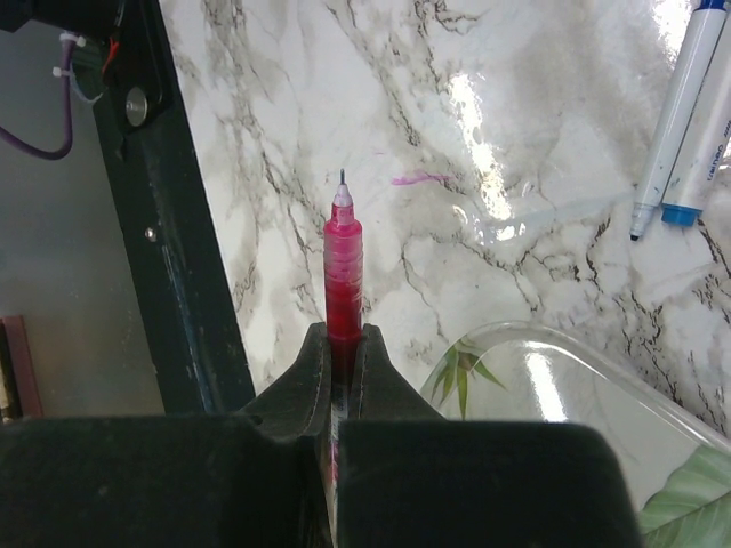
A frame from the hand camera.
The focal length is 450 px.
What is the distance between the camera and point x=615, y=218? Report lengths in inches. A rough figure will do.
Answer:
7
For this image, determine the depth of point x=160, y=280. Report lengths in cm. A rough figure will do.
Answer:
37
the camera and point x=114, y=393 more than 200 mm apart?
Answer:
Yes
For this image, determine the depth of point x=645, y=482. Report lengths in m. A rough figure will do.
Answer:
0.18
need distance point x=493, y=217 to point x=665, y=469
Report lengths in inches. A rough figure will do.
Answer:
5
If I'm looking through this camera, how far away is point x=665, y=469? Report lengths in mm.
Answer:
176
